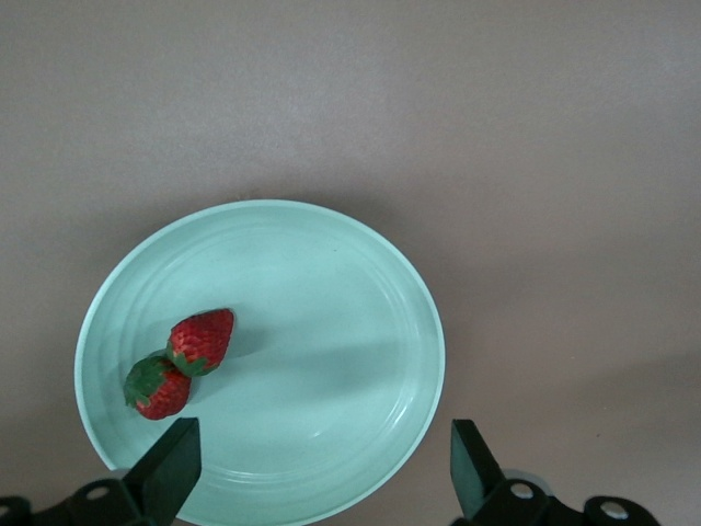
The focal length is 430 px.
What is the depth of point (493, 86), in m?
0.248
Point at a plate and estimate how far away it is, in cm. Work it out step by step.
Location: (362, 275)
Edges: (75, 363), (445, 363)
Size in pixels = 445 - 75 = 370 px
Physical size ~ 19.7 cm
Depth = focal length * physical size / size in pixels = 430 * 19.7 / 370 = 22.9 cm
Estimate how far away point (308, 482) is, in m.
0.265
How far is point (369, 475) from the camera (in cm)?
26.6
